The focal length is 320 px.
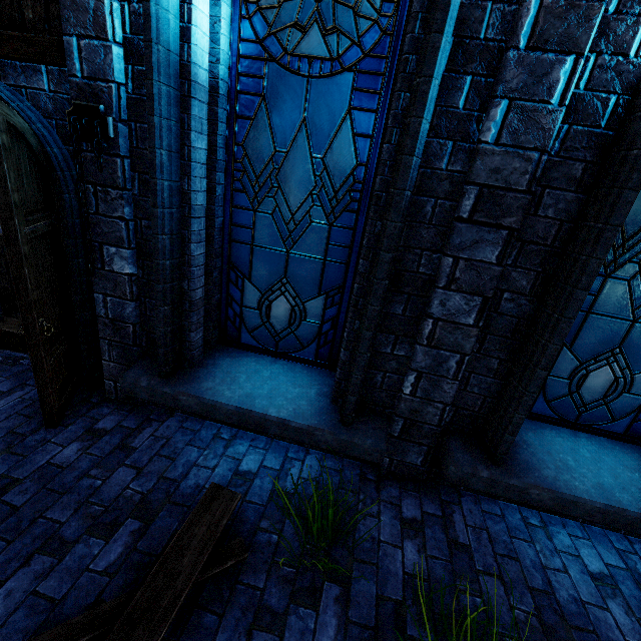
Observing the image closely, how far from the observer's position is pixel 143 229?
2779 mm

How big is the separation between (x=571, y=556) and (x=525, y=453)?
2.87 ft

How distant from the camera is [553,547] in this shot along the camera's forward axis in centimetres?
271

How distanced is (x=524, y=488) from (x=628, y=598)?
107cm

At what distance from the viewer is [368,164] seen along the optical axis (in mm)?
2627

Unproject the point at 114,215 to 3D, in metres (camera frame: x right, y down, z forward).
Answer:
(-1.74, -0.89, 2.71)

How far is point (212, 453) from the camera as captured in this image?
3047 mm

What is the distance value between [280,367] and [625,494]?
10.1 feet

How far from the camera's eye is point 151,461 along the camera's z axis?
286 centimetres

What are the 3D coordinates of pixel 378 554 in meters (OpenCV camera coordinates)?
(0.44, 1.77, 2.43)

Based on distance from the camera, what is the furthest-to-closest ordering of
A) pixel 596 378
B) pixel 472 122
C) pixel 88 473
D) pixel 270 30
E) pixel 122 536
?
1. pixel 596 378
2. pixel 88 473
3. pixel 270 30
4. pixel 122 536
5. pixel 472 122

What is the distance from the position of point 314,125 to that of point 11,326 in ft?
15.7

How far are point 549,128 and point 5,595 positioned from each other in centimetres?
427

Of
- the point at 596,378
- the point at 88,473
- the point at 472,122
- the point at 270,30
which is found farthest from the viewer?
the point at 596,378

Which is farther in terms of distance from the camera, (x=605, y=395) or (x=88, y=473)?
(x=605, y=395)

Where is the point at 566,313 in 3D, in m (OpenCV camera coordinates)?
(1.62, -0.04, 2.11)

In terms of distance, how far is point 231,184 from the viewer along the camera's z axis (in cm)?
289

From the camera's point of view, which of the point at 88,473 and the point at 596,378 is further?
the point at 596,378

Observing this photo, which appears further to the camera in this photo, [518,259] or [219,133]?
[219,133]

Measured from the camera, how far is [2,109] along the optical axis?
2.13 metres

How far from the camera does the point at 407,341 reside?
268 centimetres

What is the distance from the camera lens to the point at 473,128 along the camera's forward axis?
2.08m

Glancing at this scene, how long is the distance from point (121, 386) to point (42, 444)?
2.65 ft
